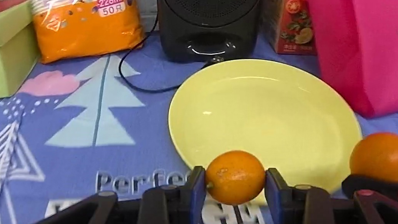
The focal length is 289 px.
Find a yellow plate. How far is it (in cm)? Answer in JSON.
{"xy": [263, 111], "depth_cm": 29.5}
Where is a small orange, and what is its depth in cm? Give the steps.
Position in the image: (235, 177)
Endpoints: (229, 151), (242, 204)
Apparent size = √((242 − 229)² + (204 − 151)²) = 55 px
Physical size ≈ 2.8 cm
Depth = focal length × physical size ÷ apparent size = 289 × 2.8 ÷ 55 = 14.7 cm
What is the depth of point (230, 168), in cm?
13.9
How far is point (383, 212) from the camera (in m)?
0.082
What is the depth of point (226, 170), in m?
0.139
